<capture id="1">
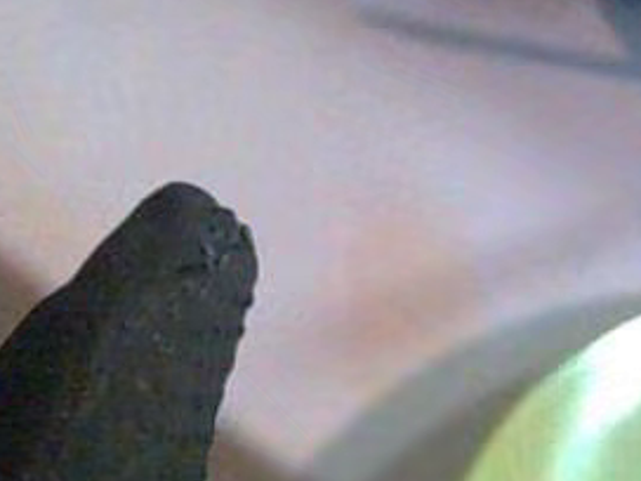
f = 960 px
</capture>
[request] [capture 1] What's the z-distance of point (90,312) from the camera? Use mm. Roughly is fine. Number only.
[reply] 80
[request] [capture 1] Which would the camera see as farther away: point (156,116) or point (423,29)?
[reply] point (423,29)
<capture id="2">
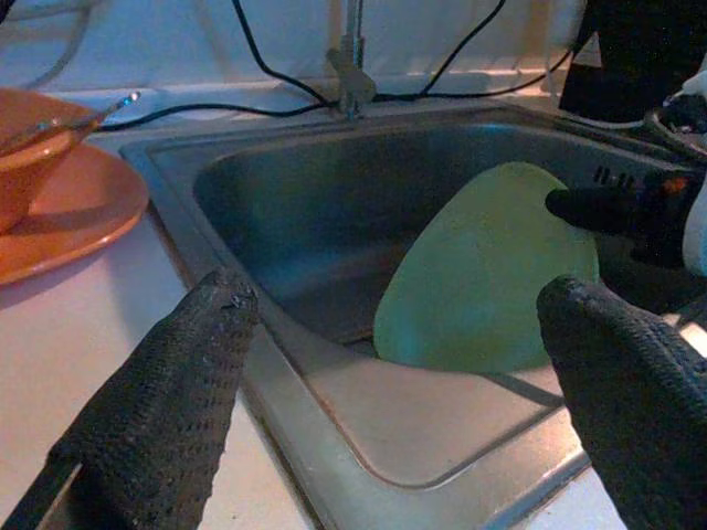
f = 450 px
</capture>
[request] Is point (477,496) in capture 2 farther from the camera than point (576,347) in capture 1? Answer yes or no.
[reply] No.
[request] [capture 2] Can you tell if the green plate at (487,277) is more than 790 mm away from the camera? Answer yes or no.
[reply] No.
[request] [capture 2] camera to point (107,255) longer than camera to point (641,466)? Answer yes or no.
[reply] Yes.
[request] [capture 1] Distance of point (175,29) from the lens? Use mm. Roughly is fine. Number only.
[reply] 283
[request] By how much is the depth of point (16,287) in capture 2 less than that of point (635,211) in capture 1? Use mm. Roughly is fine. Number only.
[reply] 55
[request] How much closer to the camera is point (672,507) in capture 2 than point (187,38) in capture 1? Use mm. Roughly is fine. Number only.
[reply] 218
